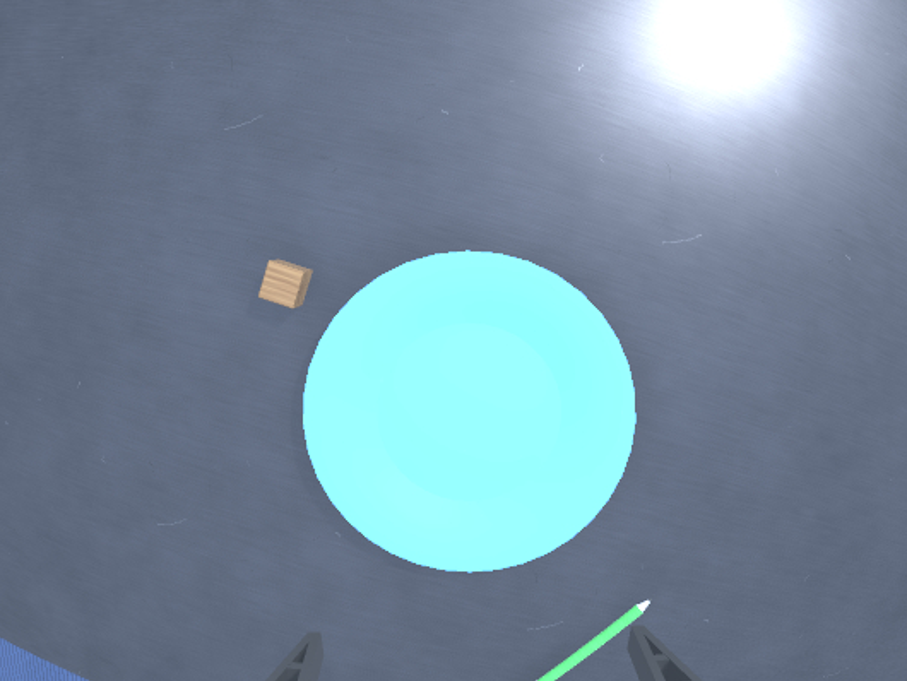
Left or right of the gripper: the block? left
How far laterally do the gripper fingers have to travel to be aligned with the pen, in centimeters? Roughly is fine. 9 to the right
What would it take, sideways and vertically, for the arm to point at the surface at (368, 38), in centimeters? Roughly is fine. 5 to the left, 24 up
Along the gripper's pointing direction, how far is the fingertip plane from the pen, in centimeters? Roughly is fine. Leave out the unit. 20
